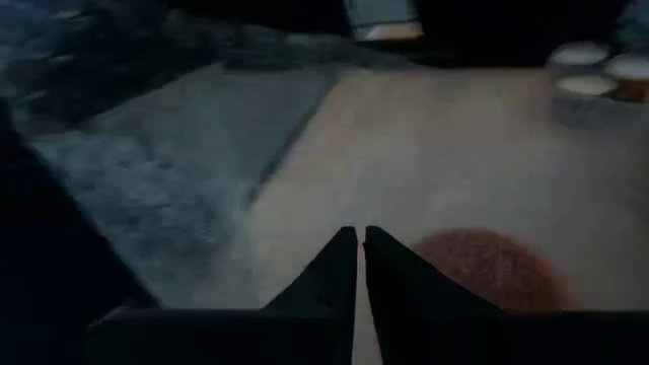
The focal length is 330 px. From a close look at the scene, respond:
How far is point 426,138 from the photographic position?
16.56 inches

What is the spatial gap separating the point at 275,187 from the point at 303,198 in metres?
0.049

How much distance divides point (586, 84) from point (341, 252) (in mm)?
430

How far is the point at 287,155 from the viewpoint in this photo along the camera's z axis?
1.527ft

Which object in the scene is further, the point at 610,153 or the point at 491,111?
the point at 491,111

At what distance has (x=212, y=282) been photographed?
13.50 inches

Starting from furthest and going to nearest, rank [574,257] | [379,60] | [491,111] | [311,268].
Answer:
[379,60] → [491,111] → [574,257] → [311,268]

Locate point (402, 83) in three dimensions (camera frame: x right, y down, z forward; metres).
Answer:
(0.122, -0.161, 0.525)

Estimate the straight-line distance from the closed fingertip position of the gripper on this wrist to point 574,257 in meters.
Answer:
0.263

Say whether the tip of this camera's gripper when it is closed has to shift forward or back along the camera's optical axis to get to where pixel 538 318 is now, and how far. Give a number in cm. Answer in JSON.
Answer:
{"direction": "back", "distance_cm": 7.5}

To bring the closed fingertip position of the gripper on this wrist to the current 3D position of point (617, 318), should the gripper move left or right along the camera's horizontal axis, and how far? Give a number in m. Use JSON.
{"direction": "right", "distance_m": 0.020}

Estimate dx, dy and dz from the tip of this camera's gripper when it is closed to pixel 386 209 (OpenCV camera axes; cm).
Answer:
(5.6, 0.9, 24.8)

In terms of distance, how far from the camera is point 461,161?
379mm

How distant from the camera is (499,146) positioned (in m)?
0.381

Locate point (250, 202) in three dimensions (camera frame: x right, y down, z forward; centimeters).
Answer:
(-9.5, 2.3, 41.6)

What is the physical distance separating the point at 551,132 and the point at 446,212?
16.9cm

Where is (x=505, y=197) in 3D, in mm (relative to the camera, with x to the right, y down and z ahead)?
(183, 13, 331)

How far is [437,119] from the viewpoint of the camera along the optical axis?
1.448 feet

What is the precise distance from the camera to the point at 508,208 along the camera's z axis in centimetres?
32.1

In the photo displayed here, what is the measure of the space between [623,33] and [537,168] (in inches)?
9.80

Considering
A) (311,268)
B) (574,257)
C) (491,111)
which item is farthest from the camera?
(491,111)

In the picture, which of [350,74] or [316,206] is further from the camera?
[350,74]

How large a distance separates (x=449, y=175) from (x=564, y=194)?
0.108m

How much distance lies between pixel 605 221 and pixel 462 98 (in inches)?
9.31

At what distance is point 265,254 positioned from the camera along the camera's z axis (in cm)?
35.2

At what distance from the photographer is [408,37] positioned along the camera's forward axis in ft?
1.837
